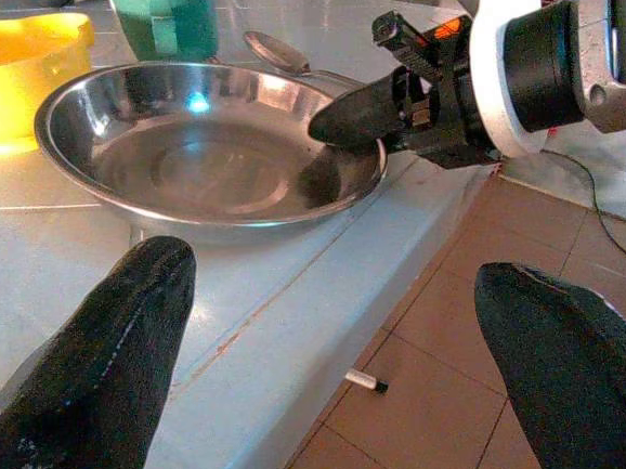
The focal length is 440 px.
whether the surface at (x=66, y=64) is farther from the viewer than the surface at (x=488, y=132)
yes
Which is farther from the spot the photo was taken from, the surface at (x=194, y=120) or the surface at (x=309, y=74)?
the surface at (x=309, y=74)
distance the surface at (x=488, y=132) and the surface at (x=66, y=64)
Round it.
0.23 m
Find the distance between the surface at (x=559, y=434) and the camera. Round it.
0.07 m
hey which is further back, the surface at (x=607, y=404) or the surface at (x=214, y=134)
the surface at (x=214, y=134)
